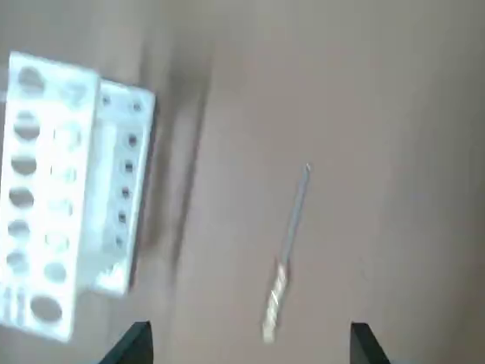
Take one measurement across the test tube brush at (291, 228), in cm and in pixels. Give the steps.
Physical size ~ 20.0 cm
Edge pixels: (265, 342), (307, 164)
Size in pixels = sqrt((307 - 265)**2 + (342 - 164)**2) = 183 px
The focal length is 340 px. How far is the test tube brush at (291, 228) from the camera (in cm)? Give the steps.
Depth = focal length * physical size / size in pixels = 340 * 20.0 / 183 = 37.2 cm
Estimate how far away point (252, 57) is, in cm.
31.8
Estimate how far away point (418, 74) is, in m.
0.304
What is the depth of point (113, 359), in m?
0.109
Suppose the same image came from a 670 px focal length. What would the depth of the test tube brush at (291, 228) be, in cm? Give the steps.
Depth = focal length * physical size / size in pixels = 670 * 20.0 / 183 = 73.2 cm
